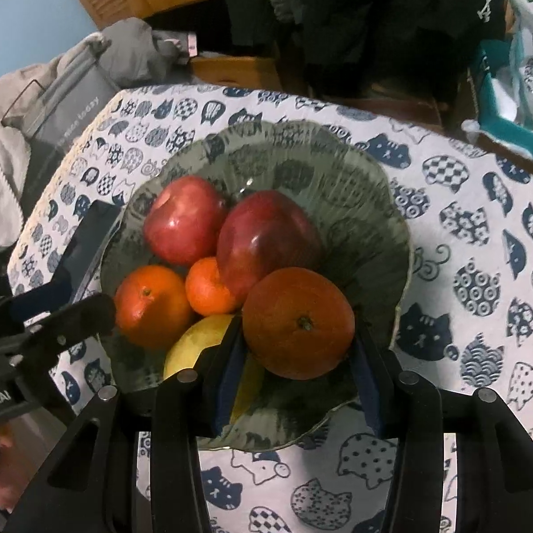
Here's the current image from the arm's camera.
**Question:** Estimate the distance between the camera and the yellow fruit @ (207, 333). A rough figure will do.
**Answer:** In camera coordinates, the yellow fruit @ (207, 333) has a depth of 6 inches.

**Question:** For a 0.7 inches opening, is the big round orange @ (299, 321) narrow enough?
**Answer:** Nope

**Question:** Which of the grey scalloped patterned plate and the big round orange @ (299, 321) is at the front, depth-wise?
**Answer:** Comparing how far the grey scalloped patterned plate and the big round orange @ (299, 321) are from the camera, the nearer is the big round orange.

